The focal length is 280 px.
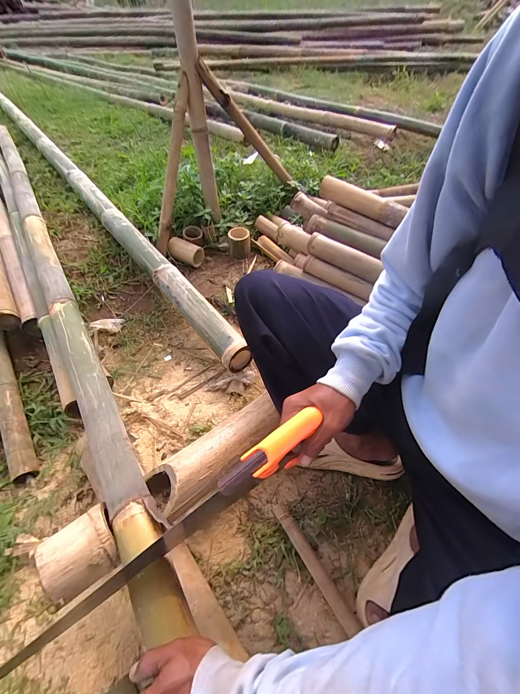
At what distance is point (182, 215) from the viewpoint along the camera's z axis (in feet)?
3.659

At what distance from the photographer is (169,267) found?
876 millimetres

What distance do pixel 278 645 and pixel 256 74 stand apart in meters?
2.873

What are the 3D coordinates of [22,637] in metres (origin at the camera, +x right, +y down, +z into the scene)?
(-0.369, 0.450, 0.441)

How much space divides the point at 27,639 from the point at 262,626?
1.196 ft

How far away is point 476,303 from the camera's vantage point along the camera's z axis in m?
0.239

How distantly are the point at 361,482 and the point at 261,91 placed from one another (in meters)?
2.299

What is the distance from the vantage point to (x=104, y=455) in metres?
0.461

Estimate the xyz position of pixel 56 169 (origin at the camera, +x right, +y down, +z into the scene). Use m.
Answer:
(-0.935, -0.816, 1.309)

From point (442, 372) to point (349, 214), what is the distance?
821mm

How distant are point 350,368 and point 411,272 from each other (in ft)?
0.428

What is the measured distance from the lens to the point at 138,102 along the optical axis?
183.7cm

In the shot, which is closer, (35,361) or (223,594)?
(223,594)

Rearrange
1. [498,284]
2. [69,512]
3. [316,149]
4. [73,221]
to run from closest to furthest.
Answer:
[498,284] < [69,512] < [73,221] < [316,149]

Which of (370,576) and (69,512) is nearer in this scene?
(370,576)

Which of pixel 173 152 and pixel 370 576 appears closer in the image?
pixel 370 576

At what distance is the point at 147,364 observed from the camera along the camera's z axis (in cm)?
82.0

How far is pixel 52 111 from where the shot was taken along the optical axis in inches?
74.53

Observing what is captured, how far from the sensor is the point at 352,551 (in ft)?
1.754

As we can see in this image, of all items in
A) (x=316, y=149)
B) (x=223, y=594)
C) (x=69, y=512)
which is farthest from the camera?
(x=316, y=149)

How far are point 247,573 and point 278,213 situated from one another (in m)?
1.211

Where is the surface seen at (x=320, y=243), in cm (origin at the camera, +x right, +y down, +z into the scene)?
(19.3, -32.6, 89.8)

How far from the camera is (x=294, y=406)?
354mm
